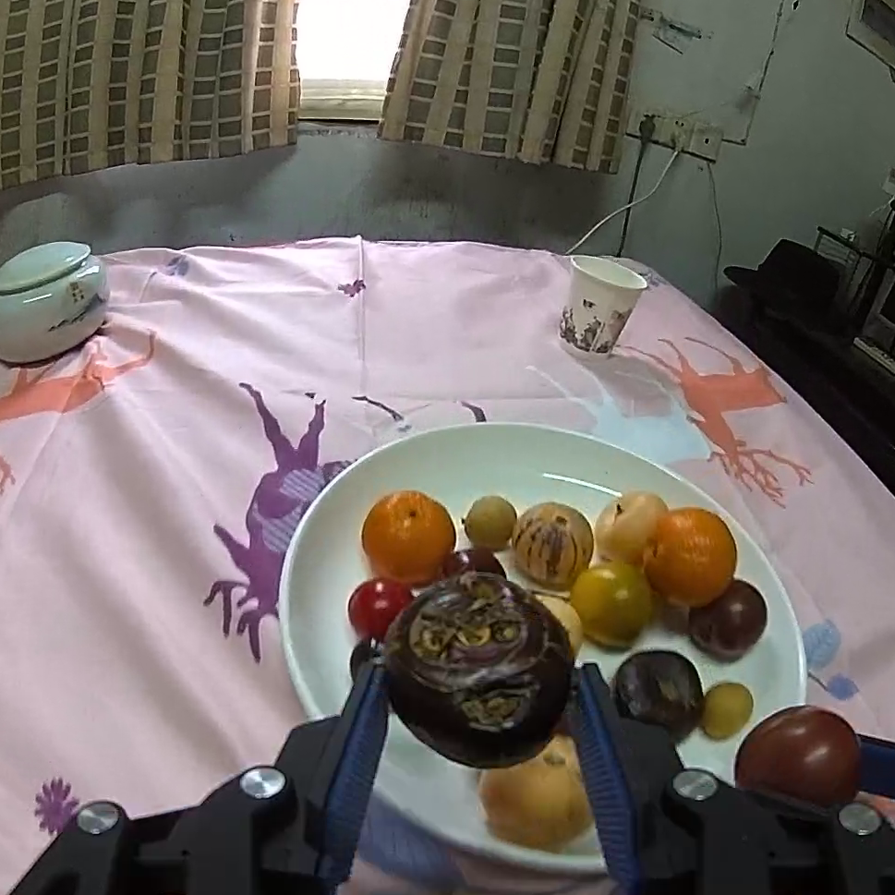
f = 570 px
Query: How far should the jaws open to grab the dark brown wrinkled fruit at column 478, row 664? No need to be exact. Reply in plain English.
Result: It measures about 4 cm.
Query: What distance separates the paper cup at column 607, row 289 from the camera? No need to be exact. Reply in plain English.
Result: 44 cm or so.
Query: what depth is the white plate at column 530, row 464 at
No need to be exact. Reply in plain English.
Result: Maybe 34 cm.
